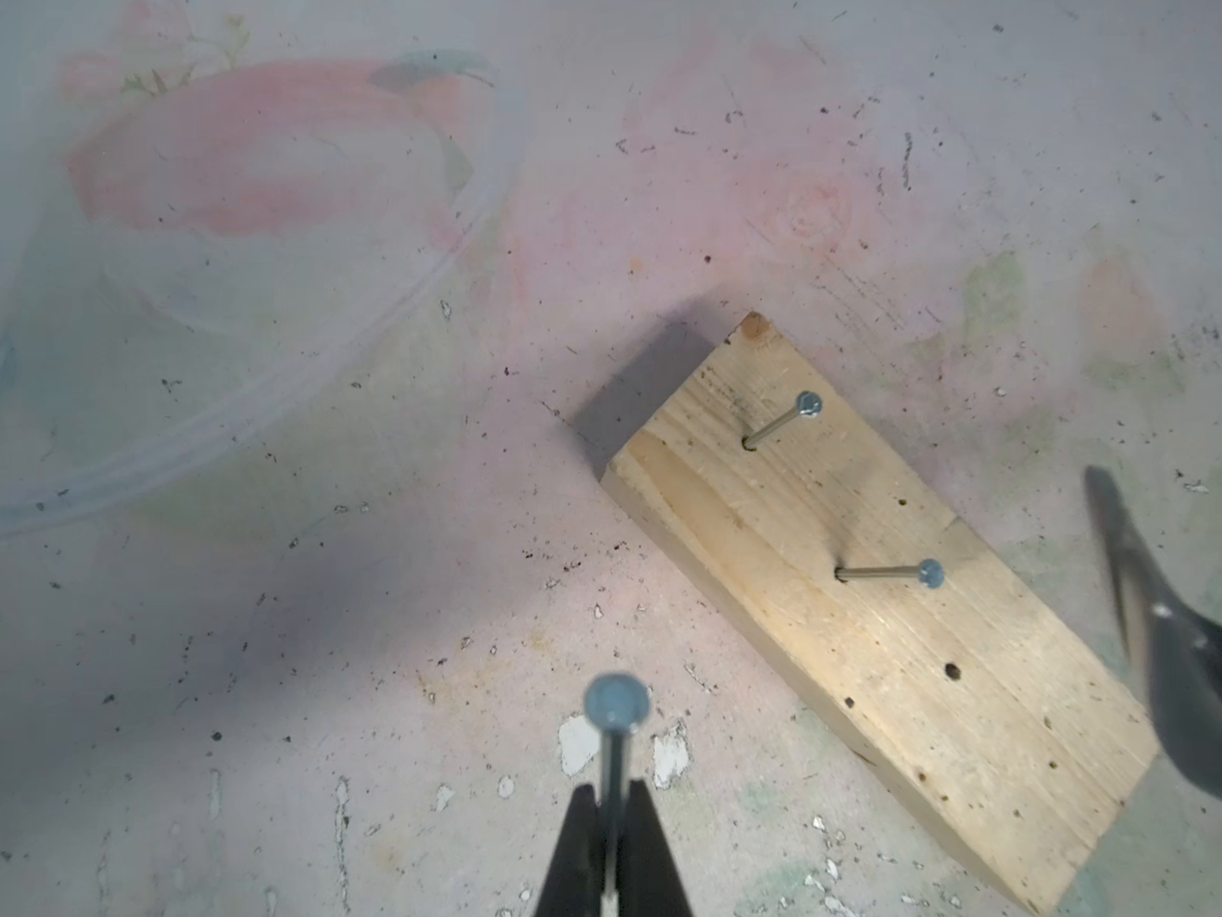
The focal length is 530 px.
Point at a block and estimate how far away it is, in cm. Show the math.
Pixel: (900, 640)
Edges: (672, 393), (1101, 835)
Size in the image = √((1101 − 672)² + (835 − 393)²) = 616 px
True size ≈ 20.0 cm
Distance = focal length × true size ÷ size in the image = 530 × 20.0 ÷ 616 = 17.2 cm
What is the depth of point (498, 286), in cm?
22.8
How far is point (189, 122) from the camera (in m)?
0.226
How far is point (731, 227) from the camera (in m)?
0.242
